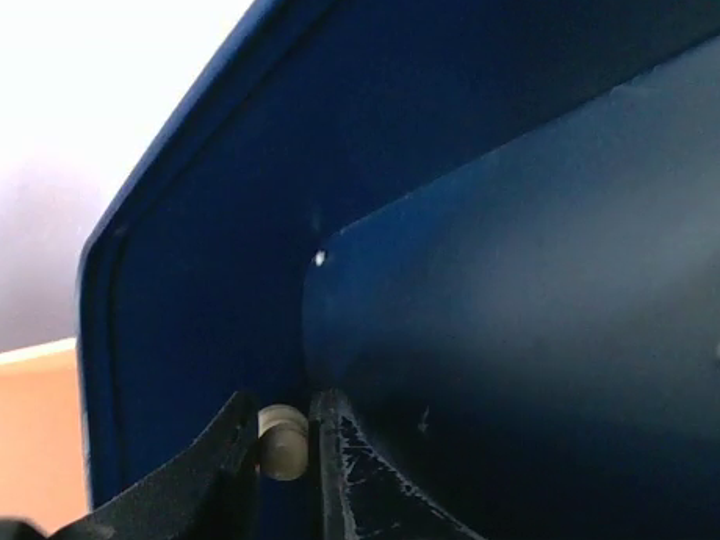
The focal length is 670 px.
distance from camera to the surface at [93, 107]: 12 in.
straight-line distance the surface at [697, 30] to the surface at [334, 324]: 4 in.
estimated depth of the surface at [634, 473]: 4 in.
the surface at [334, 324] range from camera: 6 in.
camera-to-surface at [697, 30] distance: 3 in.
more remote of the surface at [554, 221] and the surface at [86, 219]: The surface at [86, 219].
camera-to-surface at [138, 357] distance: 6 in.
